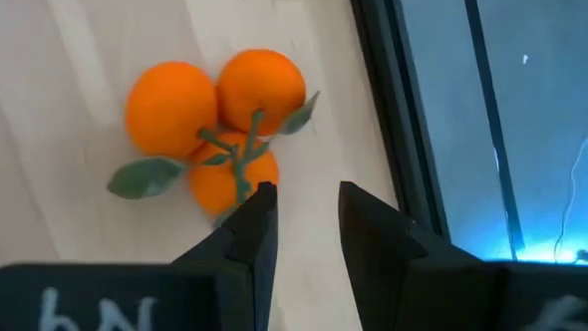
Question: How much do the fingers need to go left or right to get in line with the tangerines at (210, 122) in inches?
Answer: left 1.4 inches

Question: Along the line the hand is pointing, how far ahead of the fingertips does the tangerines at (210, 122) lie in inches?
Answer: around 1.9 inches

